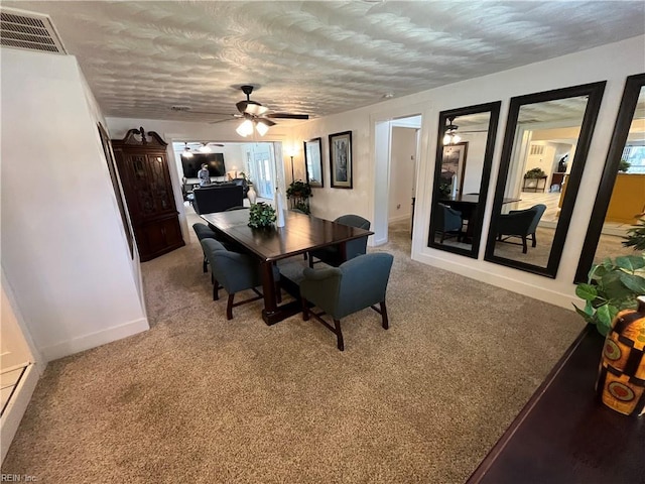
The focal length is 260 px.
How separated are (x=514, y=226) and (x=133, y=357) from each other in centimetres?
401

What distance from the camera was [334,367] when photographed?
1952 millimetres

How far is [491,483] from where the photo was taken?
650mm

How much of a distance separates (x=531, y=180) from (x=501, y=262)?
945 mm

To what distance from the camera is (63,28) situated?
1581 mm

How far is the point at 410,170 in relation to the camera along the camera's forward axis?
20.5 ft

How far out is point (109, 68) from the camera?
2.24 meters

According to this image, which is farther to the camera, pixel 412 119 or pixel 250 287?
pixel 412 119

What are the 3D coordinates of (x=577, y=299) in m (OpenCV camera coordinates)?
(2.54, 0.58, 2.58)

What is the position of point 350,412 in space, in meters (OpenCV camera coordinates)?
(0.17, 1.05, 1.60)

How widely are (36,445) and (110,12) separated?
8.13 ft

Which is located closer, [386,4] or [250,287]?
[386,4]

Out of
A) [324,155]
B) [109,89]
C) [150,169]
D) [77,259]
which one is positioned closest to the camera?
[77,259]

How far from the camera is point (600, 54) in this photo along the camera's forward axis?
2119 mm

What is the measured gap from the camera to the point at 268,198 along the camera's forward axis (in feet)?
35.6

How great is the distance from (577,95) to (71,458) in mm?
4447

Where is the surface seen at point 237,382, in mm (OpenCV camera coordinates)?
(-607, 1003, 1847)

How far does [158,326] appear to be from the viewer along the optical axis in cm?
253

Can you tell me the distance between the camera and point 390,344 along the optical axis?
2178 mm

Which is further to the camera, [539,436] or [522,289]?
[522,289]

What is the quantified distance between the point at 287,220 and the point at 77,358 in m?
2.41

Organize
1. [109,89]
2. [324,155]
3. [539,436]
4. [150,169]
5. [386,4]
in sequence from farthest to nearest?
[324,155]
[150,169]
[109,89]
[386,4]
[539,436]

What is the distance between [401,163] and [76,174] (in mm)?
5640
